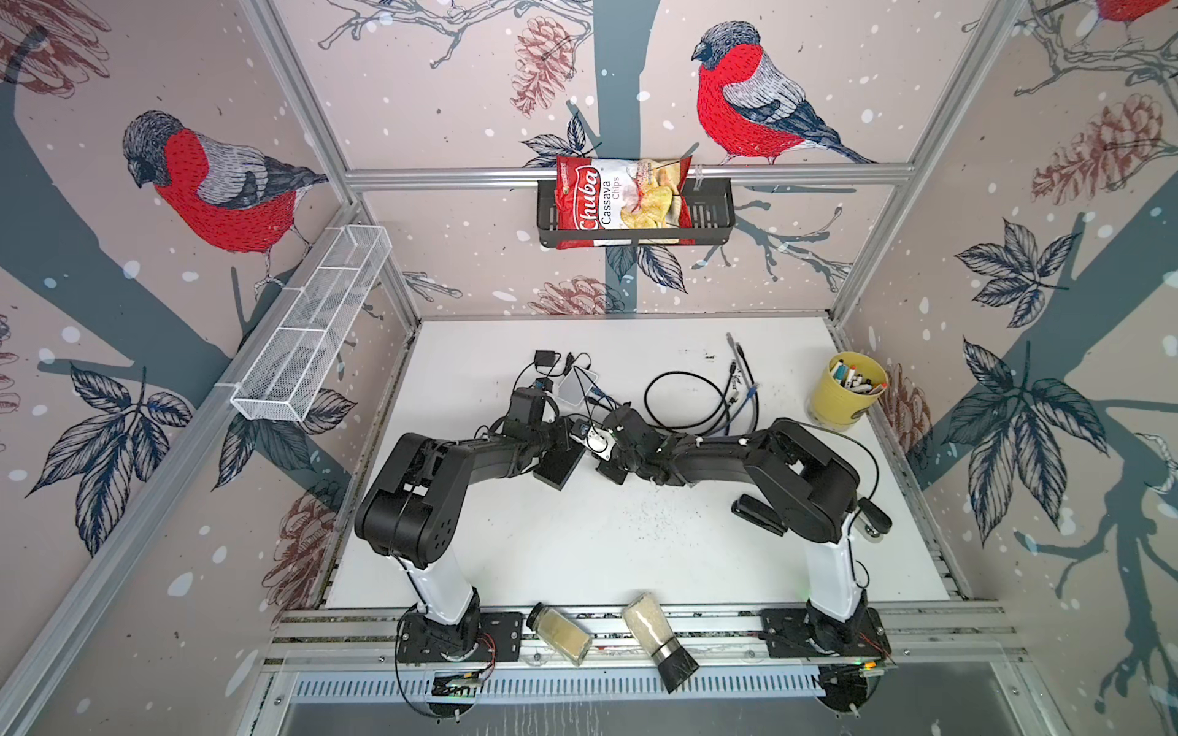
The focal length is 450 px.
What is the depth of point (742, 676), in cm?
70.8
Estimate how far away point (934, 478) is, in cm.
92.7
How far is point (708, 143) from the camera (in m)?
0.947
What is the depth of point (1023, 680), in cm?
71.1
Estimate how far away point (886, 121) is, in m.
0.908
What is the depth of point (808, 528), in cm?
52.1
